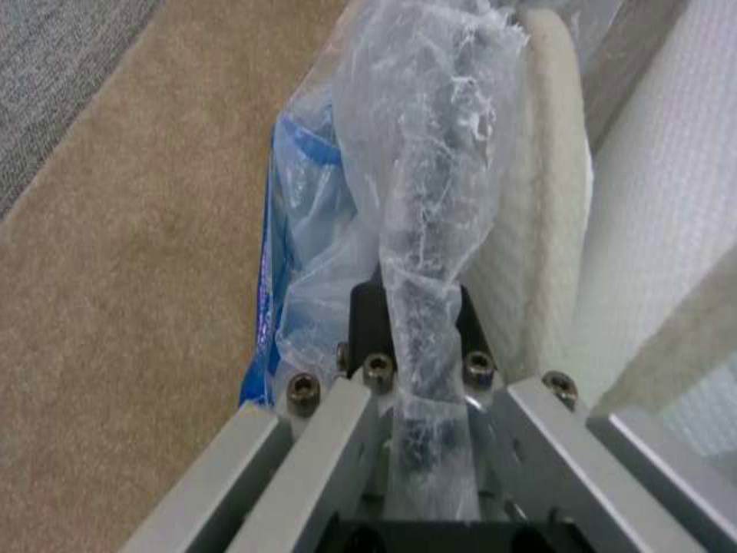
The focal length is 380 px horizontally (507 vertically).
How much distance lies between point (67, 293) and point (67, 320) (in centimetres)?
2.2

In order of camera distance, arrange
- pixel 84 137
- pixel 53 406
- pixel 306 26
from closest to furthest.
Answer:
pixel 53 406 → pixel 84 137 → pixel 306 26

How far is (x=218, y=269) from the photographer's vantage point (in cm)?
39.9

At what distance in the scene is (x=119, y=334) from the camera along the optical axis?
35.2 centimetres

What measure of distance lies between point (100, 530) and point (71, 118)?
1.115 ft

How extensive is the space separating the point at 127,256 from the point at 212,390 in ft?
0.464

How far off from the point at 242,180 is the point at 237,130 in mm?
62

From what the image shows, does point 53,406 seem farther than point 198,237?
No

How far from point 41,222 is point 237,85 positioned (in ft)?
0.826

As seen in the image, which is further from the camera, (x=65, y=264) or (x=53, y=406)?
(x=65, y=264)

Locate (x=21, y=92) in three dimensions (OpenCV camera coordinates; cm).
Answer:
(-39.4, -15.9, 42.1)

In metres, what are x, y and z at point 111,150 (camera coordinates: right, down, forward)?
(-0.291, -0.109, 0.419)

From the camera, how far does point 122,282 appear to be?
0.370 meters

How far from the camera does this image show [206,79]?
0.492m

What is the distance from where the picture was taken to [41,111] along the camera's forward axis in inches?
16.44

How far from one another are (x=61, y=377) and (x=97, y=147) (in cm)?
20.2

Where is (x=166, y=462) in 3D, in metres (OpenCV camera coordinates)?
(-0.176, 0.120, 0.324)

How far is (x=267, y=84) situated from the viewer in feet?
1.690

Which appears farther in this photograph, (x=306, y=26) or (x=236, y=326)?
(x=306, y=26)

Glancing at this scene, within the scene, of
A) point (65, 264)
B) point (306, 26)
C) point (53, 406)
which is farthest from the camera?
point (306, 26)

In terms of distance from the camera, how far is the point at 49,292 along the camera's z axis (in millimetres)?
350

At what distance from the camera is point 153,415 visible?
0.334 meters

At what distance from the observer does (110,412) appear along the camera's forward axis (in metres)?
0.327
